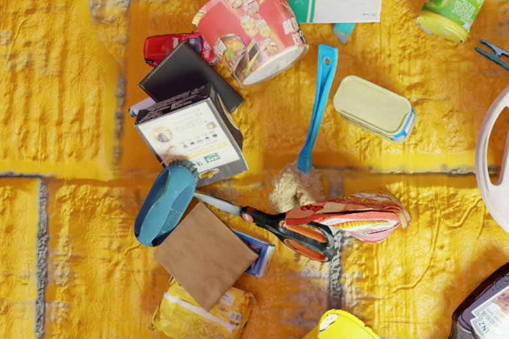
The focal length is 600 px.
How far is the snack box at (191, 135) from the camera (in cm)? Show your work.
Edges: (171, 97), (214, 182)
Actual size parallel to the image plane ~ 13.2 cm
Size in pixels = sqrt((214 - 171)**2 + (182 - 97)**2) = 95 px
Distance = focal length * actual size / size in pixels = 600 * 13.2 / 95 = 83.4 cm
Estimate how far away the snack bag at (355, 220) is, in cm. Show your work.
Edges: (285, 217), (410, 217)
Actual size parallel to the image plane ~ 14.7 cm
Size in pixels = 410 - 285 = 125 px
Distance = focal length * actual size / size in pixels = 600 * 14.7 / 125 = 70.6 cm
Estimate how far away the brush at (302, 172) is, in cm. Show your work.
Edges: (328, 44), (293, 208)
Actual size parallel to the image plane ~ 21.6 cm
Size in pixels = sqrt((328 - 293)**2 + (208 - 44)**2) = 168 px
Distance = focal length * actual size / size in pixels = 600 * 21.6 / 168 = 77.1 cm
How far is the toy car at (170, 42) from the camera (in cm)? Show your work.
Edges: (143, 57), (217, 56)
Actual size parallel to the image plane ~ 10.8 cm
Size in pixels = sqrt((217 - 143)**2 + (57 - 56)**2) = 74 px
Distance = focal length * actual size / size in pixels = 600 * 10.8 / 74 = 87.6 cm
